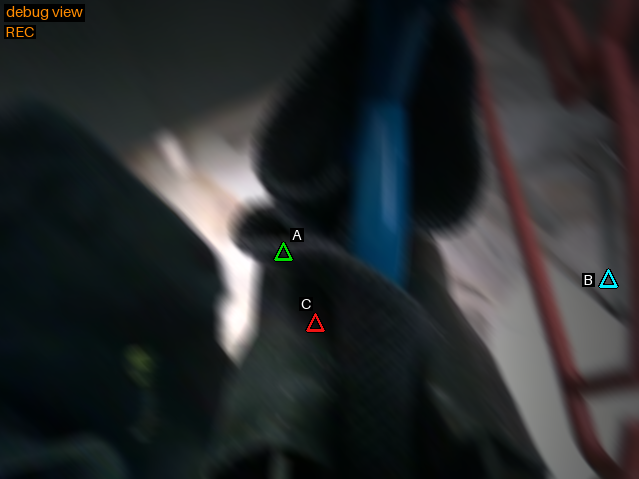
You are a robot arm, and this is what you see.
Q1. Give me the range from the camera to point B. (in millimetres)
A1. roughly 813 mm

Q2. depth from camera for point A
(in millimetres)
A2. roughly 61 mm

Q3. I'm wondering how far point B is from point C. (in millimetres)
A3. roughly 955 mm

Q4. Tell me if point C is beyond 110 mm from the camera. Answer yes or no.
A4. no

